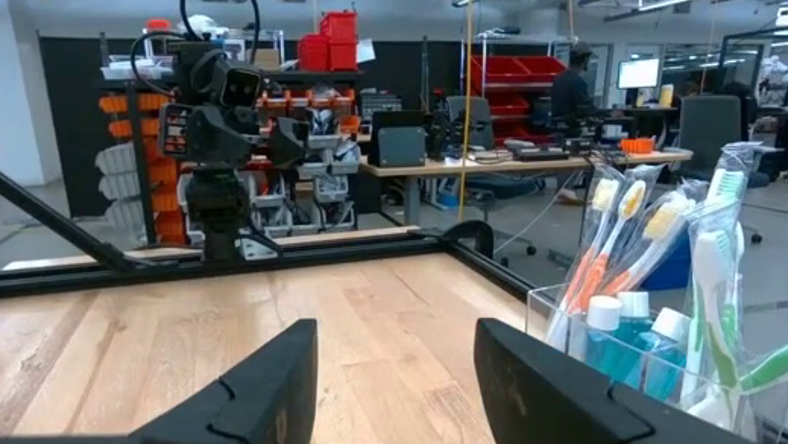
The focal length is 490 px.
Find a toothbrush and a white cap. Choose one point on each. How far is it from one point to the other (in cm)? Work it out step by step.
Toothbrush: at (668, 221), depth: about 35.6 cm
White cap: at (605, 304), depth: about 37.0 cm
Gap in the image plane: about 7.4 cm
Depth gap = 37.0 - 35.6 = 1.4 cm
Total distance = sqrt(gap in the image plane^2 + depth gap^2) = sqrt(7.4^2 + 1.4^2) = 7.5 cm
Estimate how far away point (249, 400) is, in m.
0.067
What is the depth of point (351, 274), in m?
0.735
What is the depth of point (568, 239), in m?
3.619
